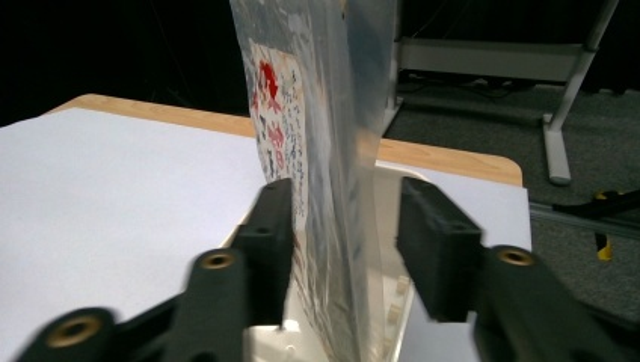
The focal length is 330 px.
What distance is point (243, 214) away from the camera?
346 millimetres

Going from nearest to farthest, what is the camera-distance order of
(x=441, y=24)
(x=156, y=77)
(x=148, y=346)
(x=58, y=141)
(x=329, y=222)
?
(x=148, y=346) → (x=329, y=222) → (x=58, y=141) → (x=156, y=77) → (x=441, y=24)

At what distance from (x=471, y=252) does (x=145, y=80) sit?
5.480ft

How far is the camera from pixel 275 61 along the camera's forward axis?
11.6 centimetres

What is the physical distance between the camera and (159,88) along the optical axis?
4.938ft

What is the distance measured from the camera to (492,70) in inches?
58.40

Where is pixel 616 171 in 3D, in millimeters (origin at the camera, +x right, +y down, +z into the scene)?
(1197, -39, 1312)

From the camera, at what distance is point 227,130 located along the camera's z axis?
1.636 feet

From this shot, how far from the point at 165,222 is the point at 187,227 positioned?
2.8 centimetres

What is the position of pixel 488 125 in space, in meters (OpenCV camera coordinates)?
(0.833, -0.272, 1.612)

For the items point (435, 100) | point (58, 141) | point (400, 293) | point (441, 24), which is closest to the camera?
point (400, 293)

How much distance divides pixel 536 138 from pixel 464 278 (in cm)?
174.8

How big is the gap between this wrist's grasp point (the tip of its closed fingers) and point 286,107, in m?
0.048

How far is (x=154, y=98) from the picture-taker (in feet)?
4.980

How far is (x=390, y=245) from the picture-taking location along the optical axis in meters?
0.274

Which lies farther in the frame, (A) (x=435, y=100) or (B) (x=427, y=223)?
(A) (x=435, y=100)

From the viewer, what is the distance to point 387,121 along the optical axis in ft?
5.415

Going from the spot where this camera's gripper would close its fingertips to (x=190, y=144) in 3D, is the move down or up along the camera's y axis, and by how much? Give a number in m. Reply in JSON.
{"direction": "up", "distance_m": 0.058}

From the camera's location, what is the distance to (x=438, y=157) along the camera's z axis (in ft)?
1.372

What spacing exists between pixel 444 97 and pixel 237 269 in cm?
199.3

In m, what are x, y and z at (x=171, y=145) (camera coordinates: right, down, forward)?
(-0.207, -0.050, 0.457)

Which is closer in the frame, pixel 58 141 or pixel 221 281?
pixel 221 281

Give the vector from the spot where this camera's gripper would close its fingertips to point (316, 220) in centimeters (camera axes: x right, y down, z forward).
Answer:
(-1.0, 0.9, 1.2)

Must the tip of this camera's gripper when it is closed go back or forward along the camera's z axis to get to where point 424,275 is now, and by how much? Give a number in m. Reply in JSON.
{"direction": "back", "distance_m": 0.031}

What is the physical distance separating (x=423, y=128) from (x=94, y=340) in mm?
1692

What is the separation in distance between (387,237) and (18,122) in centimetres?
63.1

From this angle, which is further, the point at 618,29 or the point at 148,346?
the point at 618,29
